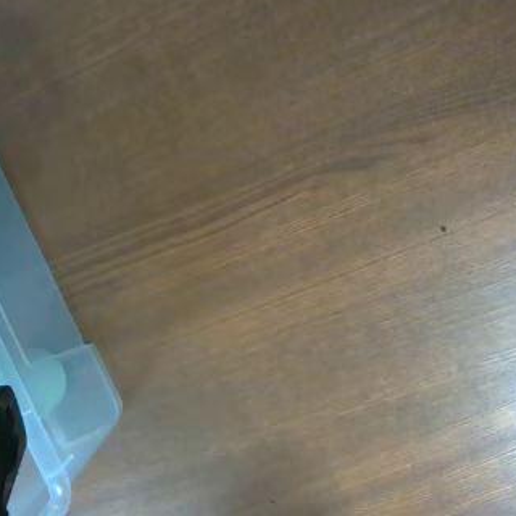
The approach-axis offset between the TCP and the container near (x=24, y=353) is 0.227 m.
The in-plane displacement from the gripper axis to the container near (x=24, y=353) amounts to 0.178 m to the left and 0.168 m down.
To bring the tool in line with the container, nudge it left.
